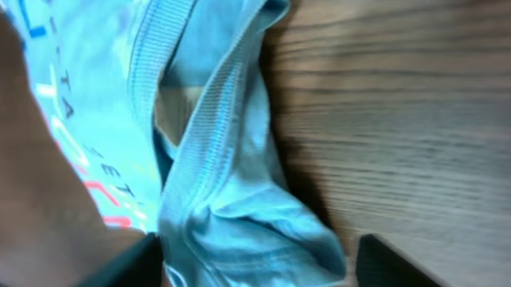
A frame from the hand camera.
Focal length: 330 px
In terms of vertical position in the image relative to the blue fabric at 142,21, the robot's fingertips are further down.
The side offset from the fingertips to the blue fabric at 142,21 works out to 1.9 in to the left.
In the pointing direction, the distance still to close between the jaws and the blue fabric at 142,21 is 2.7 in.
